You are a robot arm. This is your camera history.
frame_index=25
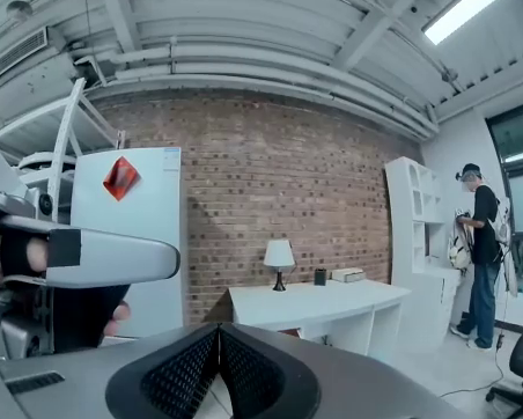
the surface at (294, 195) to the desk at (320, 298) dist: 83.6 centimetres
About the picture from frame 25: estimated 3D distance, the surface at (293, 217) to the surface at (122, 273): 145.4 centimetres
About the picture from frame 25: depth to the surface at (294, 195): 151.5 centimetres
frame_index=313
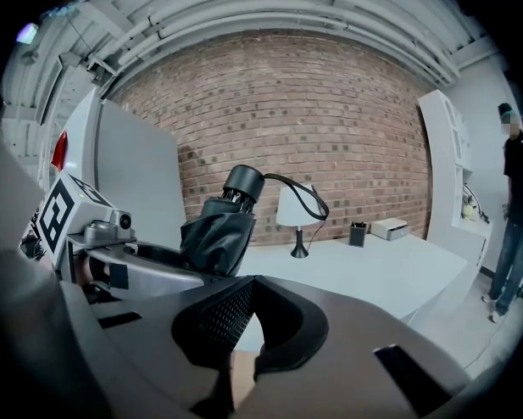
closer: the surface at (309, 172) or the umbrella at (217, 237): The umbrella at (217, 237)
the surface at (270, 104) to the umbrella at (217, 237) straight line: 86.7 centimetres
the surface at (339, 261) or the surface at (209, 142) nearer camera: The surface at (339, 261)
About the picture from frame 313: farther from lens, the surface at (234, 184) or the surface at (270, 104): The surface at (270, 104)
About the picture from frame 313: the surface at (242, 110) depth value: 66.6 centimetres
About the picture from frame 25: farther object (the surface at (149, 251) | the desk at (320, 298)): The desk at (320, 298)
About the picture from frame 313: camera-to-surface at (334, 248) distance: 65.8 centimetres
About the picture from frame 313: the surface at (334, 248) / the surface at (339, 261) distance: 13.2 centimetres
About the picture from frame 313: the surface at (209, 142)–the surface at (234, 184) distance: 76.2 centimetres
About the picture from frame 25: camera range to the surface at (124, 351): 4.4 centimetres
